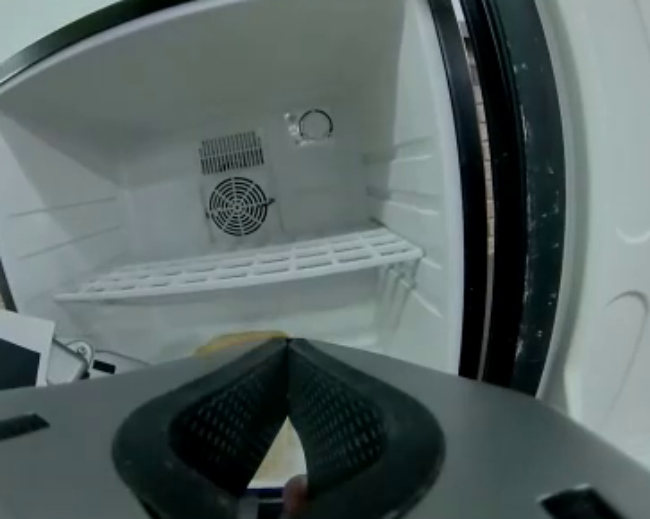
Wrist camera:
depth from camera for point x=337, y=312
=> 0.425 meters
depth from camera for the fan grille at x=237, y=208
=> 0.355 meters
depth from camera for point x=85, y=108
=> 0.182 meters
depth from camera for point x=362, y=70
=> 0.228 meters
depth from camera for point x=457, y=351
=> 0.208 meters
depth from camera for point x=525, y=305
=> 0.133 meters
